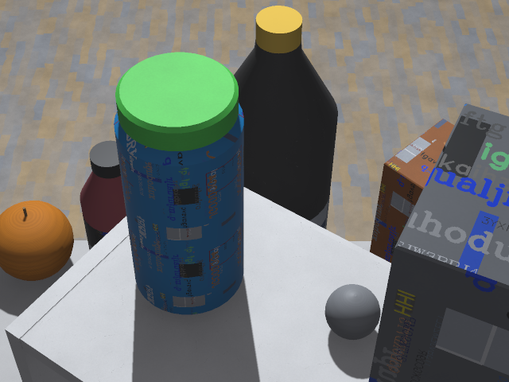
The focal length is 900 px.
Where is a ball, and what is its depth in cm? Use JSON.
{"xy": [352, 312], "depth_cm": 46.9}
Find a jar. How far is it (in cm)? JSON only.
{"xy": [182, 179], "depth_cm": 41.5}
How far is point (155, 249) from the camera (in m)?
0.457
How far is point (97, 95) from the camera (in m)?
1.941
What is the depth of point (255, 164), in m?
0.616
